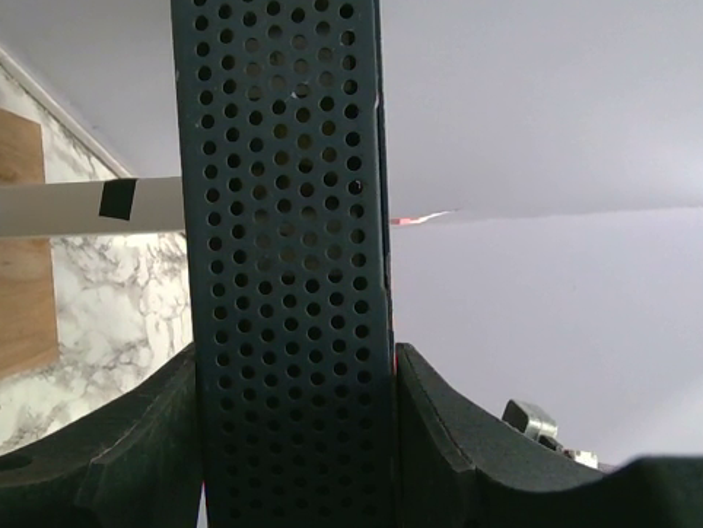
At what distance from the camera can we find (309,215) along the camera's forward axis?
0.391ft

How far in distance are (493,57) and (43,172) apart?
438 millimetres

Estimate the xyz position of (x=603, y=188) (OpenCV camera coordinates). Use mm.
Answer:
(375, -112, 870)

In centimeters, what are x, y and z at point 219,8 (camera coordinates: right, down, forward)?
(-2.7, -5.2, 11.7)

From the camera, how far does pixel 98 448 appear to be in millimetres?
79

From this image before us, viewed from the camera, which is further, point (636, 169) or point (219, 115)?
point (636, 169)

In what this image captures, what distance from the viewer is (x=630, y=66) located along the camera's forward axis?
0.570 meters

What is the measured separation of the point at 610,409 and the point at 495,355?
185mm

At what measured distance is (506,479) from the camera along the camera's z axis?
0.063 meters

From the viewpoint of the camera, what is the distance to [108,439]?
3.26 inches

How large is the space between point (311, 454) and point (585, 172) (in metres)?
0.790

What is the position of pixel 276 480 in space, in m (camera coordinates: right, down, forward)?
(-0.016, 0.047, 0.121)

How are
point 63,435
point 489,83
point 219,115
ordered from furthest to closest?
point 489,83, point 219,115, point 63,435

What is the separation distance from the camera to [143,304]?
750 mm

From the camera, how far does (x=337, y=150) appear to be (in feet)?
0.385

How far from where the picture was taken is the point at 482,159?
77.3 cm

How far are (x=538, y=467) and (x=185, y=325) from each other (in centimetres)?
87.8

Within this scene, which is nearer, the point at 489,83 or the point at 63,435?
the point at 63,435

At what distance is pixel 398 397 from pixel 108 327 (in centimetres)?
60.4

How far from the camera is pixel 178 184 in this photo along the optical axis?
310mm

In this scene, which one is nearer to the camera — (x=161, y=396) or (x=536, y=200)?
(x=161, y=396)

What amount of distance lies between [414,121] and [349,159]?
58.4 centimetres

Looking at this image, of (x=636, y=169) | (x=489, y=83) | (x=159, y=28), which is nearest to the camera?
(x=159, y=28)
